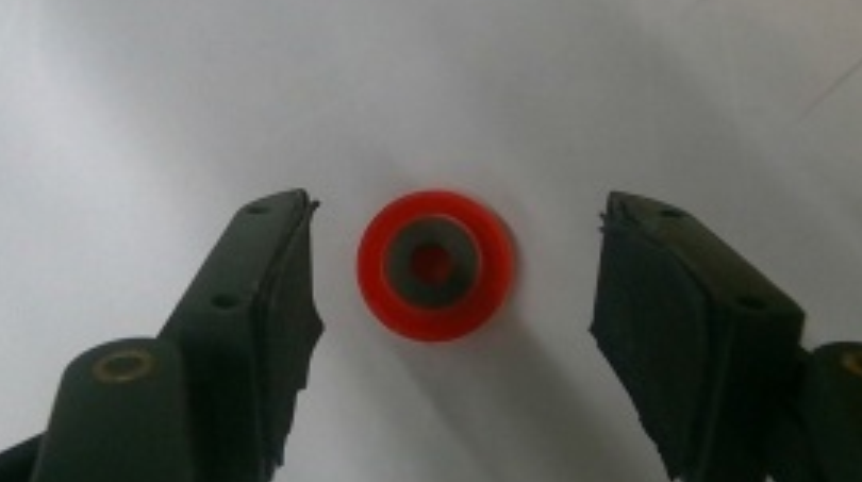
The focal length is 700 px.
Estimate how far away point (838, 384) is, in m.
0.066
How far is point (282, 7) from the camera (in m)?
0.156
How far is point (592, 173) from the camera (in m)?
0.139
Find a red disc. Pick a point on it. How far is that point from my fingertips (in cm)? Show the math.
Where the fingertips would meet: at (456, 269), depth ≈ 11.2 cm
Red disc: at (432, 295), depth ≈ 13.1 cm
Forward = object depth − fingertip depth = 13.1 − 11.2 = 1.9 cm
Right of the fingertips ≈ -0.3 cm
Down from the fingertips ≈ 0.6 cm
Straight-line distance = √(forward² + right² + down²) = √(1.9² + (-0.3)² + 0.6²) = 2.0 cm
